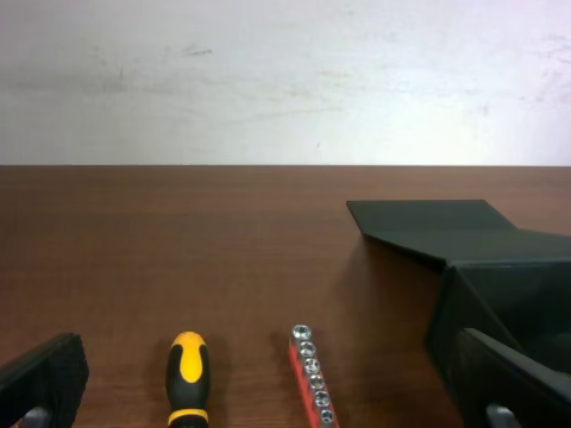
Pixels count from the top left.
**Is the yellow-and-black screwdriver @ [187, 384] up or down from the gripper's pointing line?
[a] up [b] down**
b

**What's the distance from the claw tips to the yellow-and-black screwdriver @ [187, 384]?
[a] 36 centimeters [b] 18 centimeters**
b

